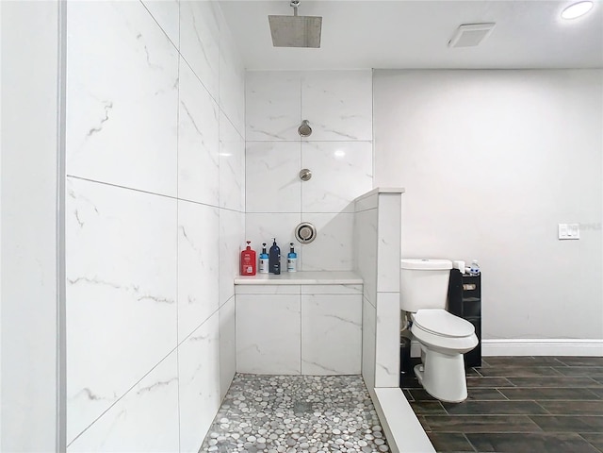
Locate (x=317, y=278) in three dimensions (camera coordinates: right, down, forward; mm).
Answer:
(110, 369, 2350)

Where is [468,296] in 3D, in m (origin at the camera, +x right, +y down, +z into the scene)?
(1.26, 0.53, 2.51)

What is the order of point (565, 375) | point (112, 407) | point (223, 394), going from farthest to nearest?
point (565, 375), point (223, 394), point (112, 407)

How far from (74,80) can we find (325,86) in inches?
91.5

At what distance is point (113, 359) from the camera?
830 mm

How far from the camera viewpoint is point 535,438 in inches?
65.7

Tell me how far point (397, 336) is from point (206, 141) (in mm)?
1477

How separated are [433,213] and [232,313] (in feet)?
5.80

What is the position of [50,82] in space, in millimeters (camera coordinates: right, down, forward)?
(-477, -273, 631)

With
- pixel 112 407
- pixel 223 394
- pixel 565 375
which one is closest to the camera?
pixel 112 407

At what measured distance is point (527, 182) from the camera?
107 inches

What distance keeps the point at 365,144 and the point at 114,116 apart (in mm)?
2191

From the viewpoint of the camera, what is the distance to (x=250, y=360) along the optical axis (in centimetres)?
231

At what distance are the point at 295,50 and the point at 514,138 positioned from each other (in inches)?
74.8

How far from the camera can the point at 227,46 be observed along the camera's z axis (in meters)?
2.08

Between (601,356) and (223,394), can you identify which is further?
(601,356)

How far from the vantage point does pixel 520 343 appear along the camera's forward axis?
2688mm

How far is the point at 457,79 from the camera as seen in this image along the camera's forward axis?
2.74 m

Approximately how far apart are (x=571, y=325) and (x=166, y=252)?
316cm

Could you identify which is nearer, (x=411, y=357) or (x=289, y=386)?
(x=289, y=386)

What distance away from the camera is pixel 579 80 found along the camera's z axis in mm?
2723

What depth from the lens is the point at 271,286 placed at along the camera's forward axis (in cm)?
229
